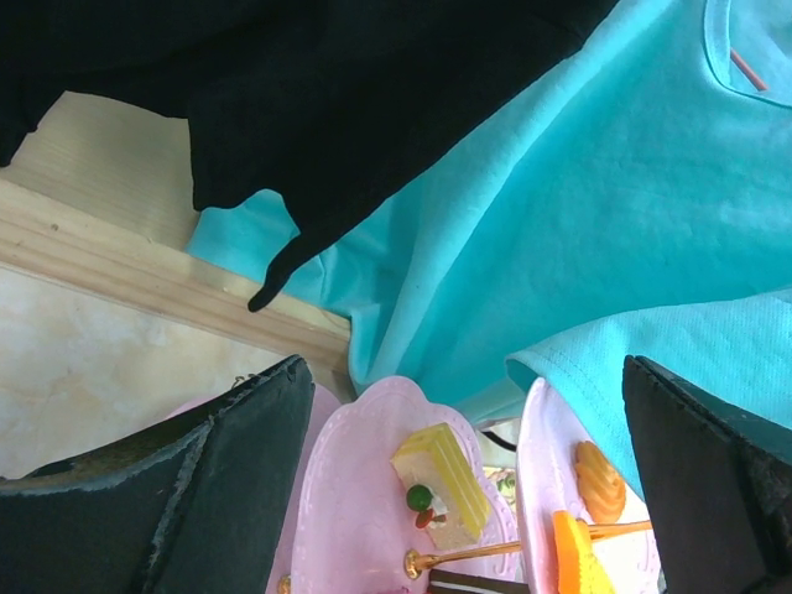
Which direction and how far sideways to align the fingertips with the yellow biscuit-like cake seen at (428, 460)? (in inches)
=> 0.8 in left
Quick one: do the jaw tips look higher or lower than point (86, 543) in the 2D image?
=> Higher
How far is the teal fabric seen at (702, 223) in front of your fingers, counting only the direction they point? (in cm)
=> 13.3 cm
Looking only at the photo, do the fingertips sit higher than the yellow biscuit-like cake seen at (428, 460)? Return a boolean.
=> True
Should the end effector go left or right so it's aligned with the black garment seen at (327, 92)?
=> Left
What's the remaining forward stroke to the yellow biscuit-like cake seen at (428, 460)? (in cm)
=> 4.5 cm
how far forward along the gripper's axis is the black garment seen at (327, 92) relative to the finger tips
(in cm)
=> 16.5 cm
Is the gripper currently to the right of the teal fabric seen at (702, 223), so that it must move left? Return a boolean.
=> False
